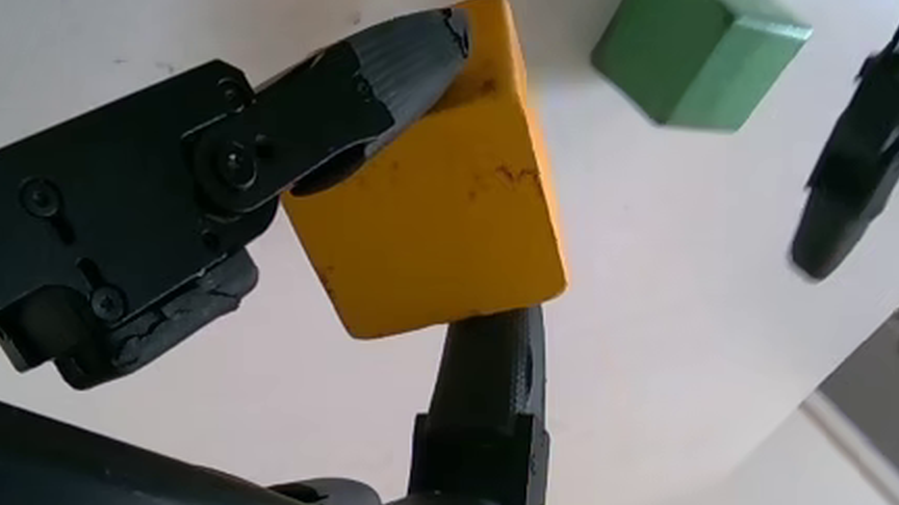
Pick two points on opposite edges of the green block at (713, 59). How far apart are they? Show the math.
Physical span ≈ 6.5 cm
Opposite edges: (624, 2), (766, 93)
Span in the image = sqrt((766 - 624)^2 + (93 - 2)^2) = 169 px
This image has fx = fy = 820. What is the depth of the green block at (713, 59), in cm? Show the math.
Distance from the camera = focal length * physical span / span in the image = 820 * 6.5 / 169 = 31.5 cm
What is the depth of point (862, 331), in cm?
66.5
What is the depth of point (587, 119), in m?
0.351
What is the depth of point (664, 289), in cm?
48.6
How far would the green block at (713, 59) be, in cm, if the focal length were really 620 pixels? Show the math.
Distance from the camera = focal length * physical span / span in the image = 620 * 6.5 / 169 = 23.8 cm
